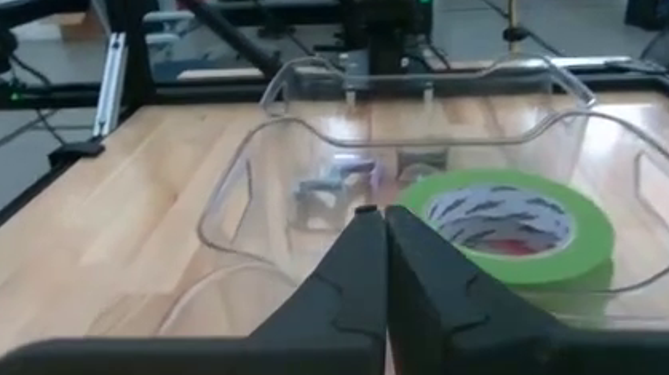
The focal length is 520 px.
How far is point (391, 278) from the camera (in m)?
0.083
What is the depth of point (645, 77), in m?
0.709
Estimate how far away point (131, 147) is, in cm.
61.7
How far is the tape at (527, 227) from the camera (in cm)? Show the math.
Actual span ≈ 12.1 cm
Edges: (405, 191), (611, 260)
Span in the image = √((611 − 405)² + (260 − 191)²) = 217 px
Depth = focal length × actual span ÷ span in the image = 520 × 12.1 ÷ 217 = 29.0 cm
